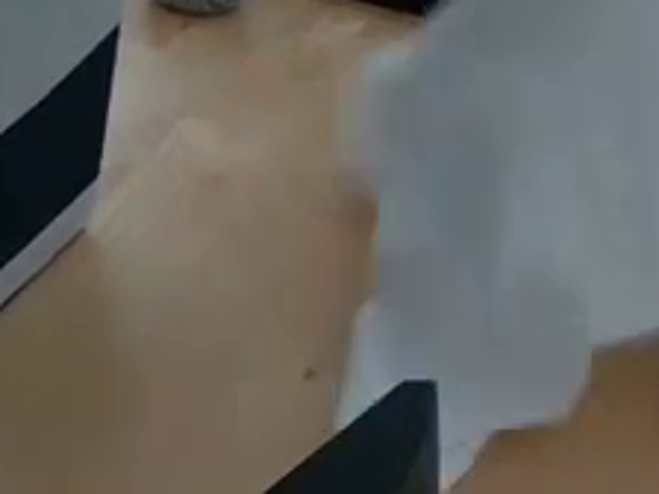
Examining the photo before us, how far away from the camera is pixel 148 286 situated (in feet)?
1.218

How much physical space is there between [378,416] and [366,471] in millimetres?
15

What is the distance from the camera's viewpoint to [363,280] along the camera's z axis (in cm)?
38.8

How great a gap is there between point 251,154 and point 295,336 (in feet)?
0.424

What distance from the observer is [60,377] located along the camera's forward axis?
329 mm

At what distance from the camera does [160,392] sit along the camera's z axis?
0.327m

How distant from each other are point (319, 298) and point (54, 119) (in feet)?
0.380

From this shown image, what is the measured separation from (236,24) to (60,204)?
250mm

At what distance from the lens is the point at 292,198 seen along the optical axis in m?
0.432

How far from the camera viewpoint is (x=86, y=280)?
1.217 ft

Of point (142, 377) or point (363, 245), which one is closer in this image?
point (142, 377)

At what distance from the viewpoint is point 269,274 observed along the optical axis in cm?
38.6

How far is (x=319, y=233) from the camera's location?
41.2cm

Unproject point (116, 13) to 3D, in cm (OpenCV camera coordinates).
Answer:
(-7.1, -8.0, 34.2)

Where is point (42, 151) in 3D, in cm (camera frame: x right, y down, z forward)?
(-9.1, -3.1, 32.6)

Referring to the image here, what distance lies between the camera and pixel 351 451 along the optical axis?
0.281 feet

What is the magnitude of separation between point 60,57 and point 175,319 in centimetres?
10.1

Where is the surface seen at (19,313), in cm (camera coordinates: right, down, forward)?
(-10.6, 2.3, 35.4)

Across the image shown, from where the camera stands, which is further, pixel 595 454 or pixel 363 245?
pixel 363 245

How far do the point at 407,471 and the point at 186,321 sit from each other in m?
0.283
